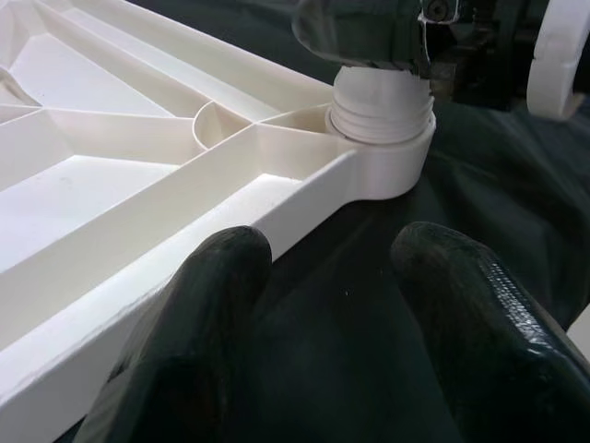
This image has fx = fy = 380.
Q1. I want to know how far the surface at (530,229) is from the surface at (118,212).
[1] 7 in
[2] 4 in
A1. 1

Q2. The surface at (530,32) closer than 7 in to the lens?
[1] Yes
[2] No
A2. 1

Q3. Distance between the surface at (386,98) and the surface at (530,32) please
Give it in inches. No need to be exact.
A3. 2 in

Q4. Depth estimate for the surface at (402,180), please.
[1] 3 in
[2] 6 in
[3] 13 in
A4. 2

Q5. Find the depth of the surface at (386,98).
[1] 5 in
[2] 11 in
[3] 3 in
A5. 1

Q6. What's the depth to the surface at (119,79)?
[1] 18 in
[2] 10 in
A6. 2

